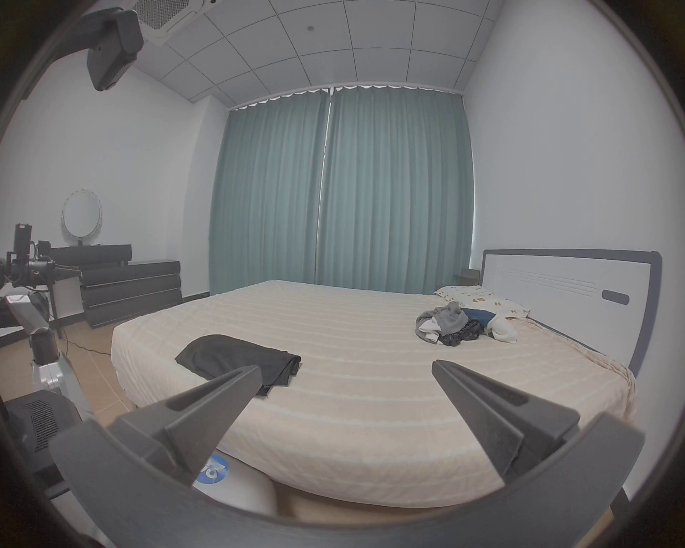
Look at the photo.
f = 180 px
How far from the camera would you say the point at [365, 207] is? around 6.2 feet
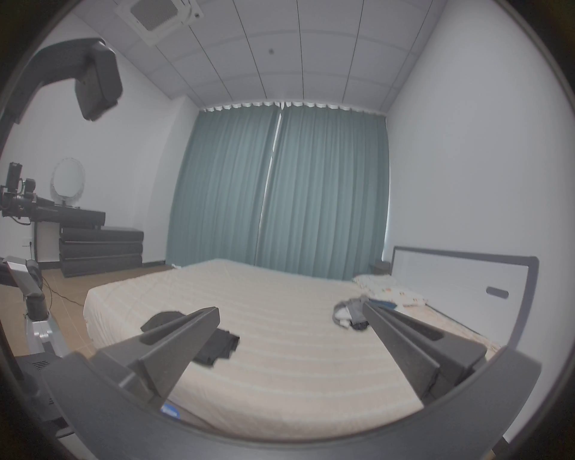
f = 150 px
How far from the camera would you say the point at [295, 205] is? around 6.7 feet
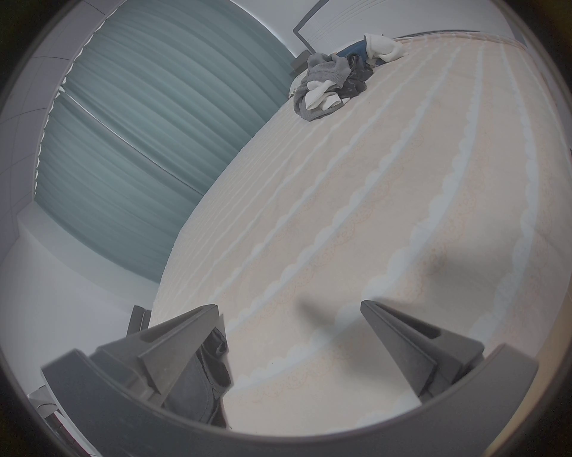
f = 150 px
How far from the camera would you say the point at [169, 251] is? around 5.6 feet
